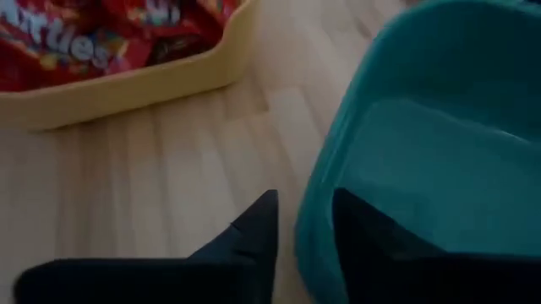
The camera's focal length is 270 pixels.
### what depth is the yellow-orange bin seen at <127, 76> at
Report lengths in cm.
12.4 centimeters

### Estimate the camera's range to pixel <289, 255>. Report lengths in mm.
129 millimeters

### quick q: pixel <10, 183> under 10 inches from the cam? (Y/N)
Y

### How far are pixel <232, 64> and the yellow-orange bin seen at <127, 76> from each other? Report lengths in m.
0.054 meters

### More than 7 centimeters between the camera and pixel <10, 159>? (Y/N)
Y

